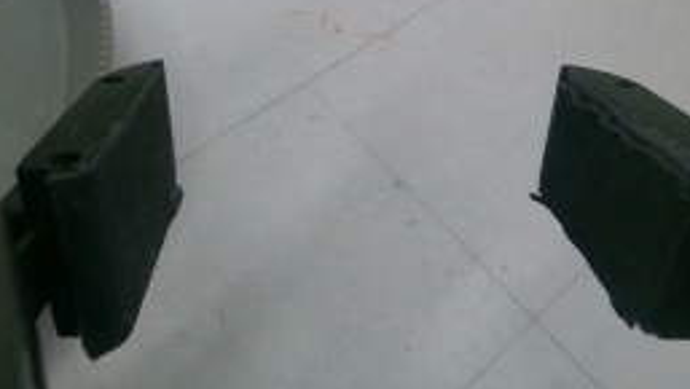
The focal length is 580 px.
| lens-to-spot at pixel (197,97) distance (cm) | 17 |
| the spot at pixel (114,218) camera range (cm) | 8 |
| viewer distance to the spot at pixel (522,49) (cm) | 19 |
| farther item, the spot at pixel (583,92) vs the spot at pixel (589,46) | spot at pixel (589,46) |
